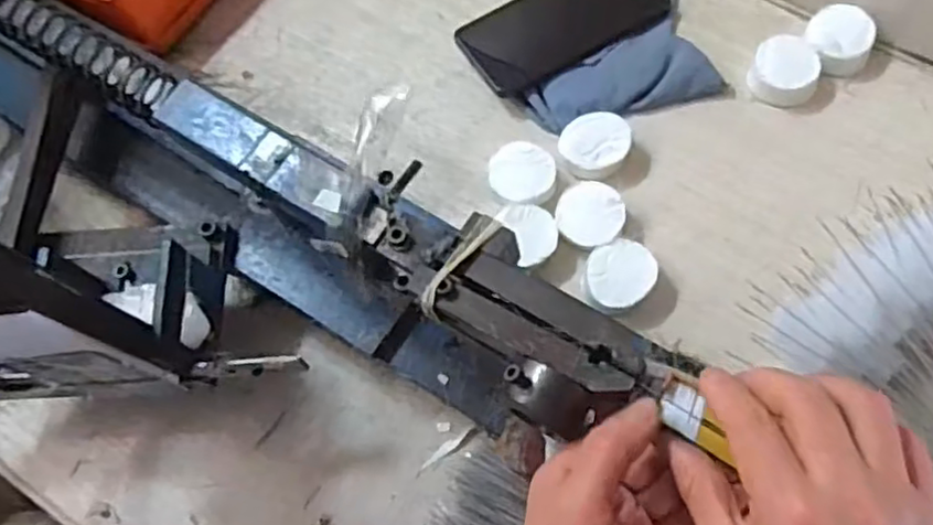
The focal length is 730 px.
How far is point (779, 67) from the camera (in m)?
0.53
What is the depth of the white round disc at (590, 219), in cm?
51.2
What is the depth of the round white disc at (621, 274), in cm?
49.6
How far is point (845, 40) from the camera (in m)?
0.54
